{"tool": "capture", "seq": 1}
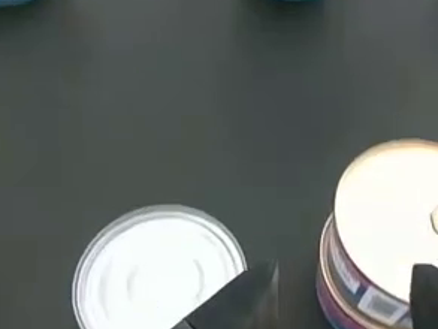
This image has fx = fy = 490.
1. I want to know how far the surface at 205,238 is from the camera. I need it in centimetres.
26
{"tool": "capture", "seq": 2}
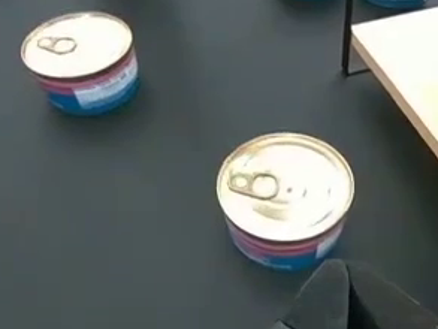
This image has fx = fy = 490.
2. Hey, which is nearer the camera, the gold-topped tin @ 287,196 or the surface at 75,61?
gold-topped tin @ 287,196
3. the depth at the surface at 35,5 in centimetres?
55
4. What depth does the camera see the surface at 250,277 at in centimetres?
31
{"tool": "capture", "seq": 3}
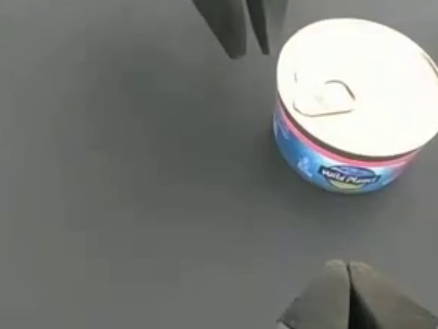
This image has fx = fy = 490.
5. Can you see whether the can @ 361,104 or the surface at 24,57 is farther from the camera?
surface at 24,57
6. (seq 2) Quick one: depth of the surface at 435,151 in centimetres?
32
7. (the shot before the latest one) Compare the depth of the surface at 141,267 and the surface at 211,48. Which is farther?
surface at 211,48
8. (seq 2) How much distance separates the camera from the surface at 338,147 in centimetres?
38
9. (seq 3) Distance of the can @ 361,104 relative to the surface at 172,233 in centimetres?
11
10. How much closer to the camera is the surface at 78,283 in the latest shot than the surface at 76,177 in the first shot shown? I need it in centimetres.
10
